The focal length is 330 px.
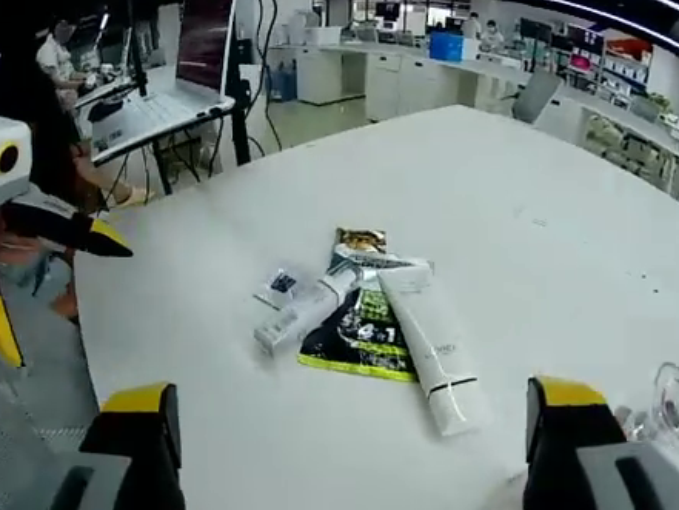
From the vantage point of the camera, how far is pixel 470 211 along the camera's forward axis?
456mm

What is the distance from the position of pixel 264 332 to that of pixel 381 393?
0.361ft

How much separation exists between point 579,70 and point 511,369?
505.4 centimetres

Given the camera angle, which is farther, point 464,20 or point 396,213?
point 464,20

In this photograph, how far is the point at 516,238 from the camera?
407mm

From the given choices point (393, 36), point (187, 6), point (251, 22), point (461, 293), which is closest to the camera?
point (461, 293)

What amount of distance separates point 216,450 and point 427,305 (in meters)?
0.224

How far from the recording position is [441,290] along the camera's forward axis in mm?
330

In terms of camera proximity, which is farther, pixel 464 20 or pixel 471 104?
pixel 464 20

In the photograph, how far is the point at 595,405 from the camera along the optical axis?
0.062m

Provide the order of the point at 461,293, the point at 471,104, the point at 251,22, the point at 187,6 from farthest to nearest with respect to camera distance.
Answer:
the point at 251,22
the point at 471,104
the point at 187,6
the point at 461,293

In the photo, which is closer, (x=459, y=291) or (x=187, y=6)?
(x=459, y=291)

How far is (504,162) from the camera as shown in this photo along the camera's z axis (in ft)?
1.991

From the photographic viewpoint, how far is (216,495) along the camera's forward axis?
0.177 m

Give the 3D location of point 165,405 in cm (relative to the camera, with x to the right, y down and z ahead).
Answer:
(-5.7, 4.9, 8.6)

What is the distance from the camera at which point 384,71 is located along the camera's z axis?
260.6 cm

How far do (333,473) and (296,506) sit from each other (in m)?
0.038

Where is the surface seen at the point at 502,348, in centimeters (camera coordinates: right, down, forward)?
(15.5, 9.2, 27.3)

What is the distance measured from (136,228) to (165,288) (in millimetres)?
170

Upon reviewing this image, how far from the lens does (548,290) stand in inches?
12.88

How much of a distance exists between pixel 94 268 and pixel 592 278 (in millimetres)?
686

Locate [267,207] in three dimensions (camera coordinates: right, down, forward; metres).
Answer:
(-0.108, -0.071, 0.472)

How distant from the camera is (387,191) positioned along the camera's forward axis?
19.74 inches
